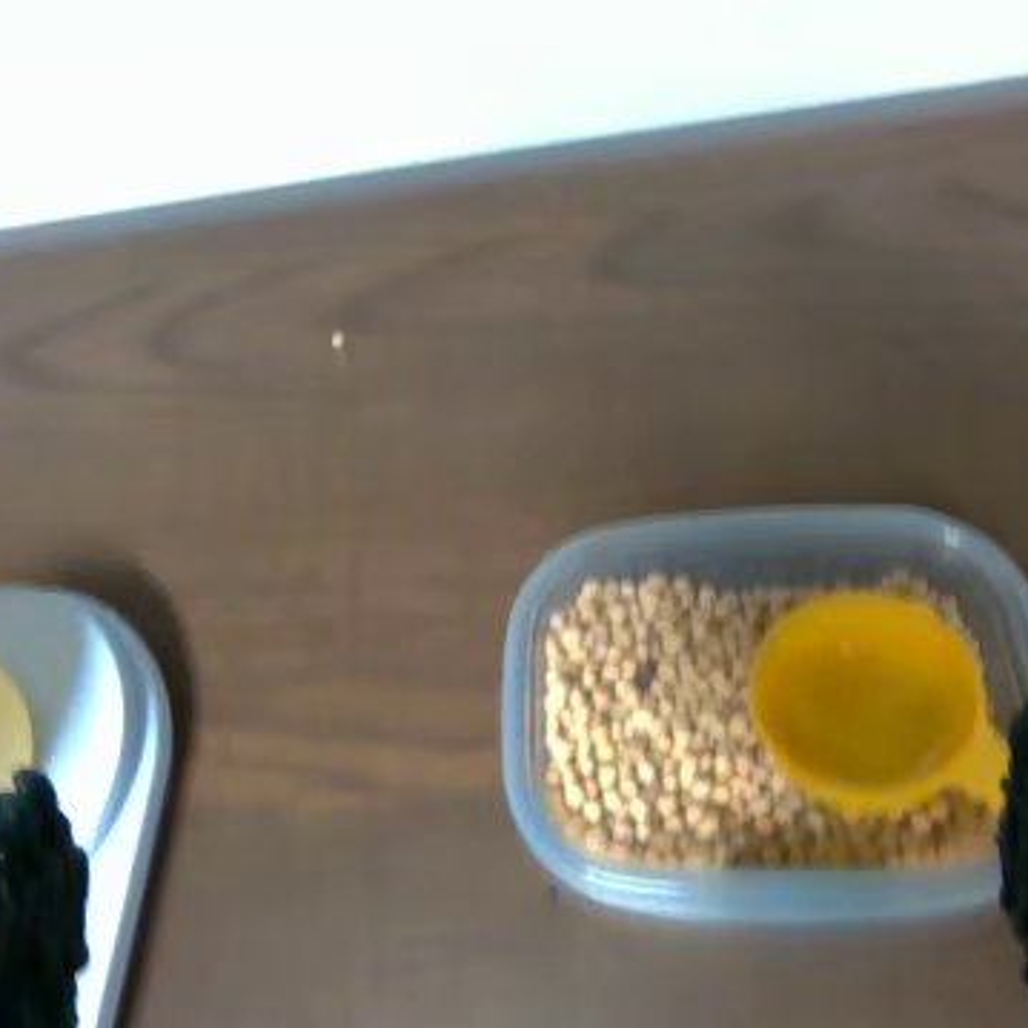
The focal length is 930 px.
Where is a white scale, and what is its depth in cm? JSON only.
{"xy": [61, 642], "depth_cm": 36.5}
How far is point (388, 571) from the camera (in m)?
0.399
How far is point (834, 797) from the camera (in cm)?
26.4
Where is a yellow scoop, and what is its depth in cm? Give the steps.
Location: (869, 691)
Endpoints: (751, 708), (983, 696)
Size in the image = sqrt((983 - 751)^2 + (708 - 696)^2) = 232 px
Real size: about 6.5 cm
Distance = focal length * real size / size in the image = 930 * 6.5 / 232 = 26.1 cm
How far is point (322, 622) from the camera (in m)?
0.393
